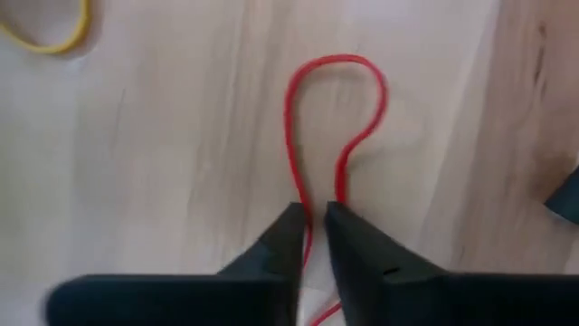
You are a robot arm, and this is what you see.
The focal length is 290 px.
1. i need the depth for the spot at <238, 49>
approximately 98 millimeters
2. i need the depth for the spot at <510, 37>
approximately 93 millimeters
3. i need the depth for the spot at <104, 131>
approximately 105 millimeters
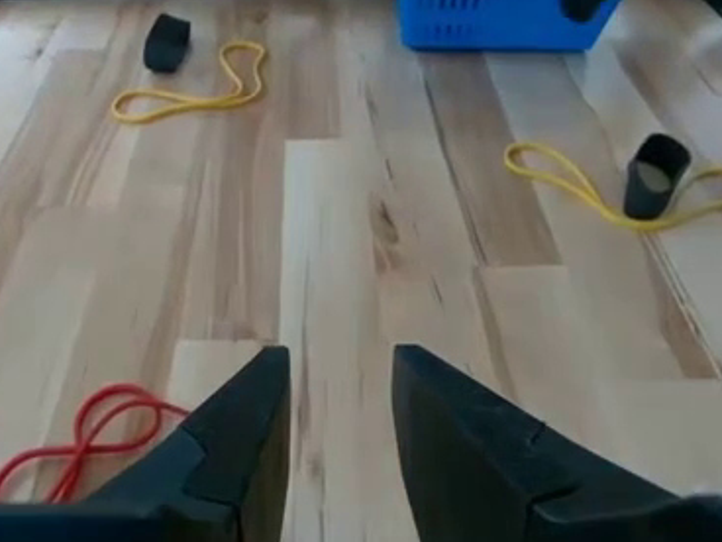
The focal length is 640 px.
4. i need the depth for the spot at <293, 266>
approximately 300 millimeters
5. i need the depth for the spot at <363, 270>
approximately 301 millimeters
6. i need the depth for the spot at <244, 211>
approximately 325 millimeters
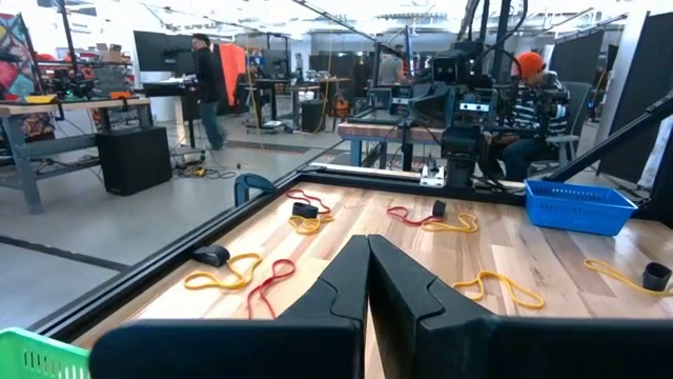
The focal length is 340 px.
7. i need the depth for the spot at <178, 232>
approximately 2512 millimeters
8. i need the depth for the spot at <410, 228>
approximately 584 millimeters
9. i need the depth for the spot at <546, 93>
approximately 1429 millimeters
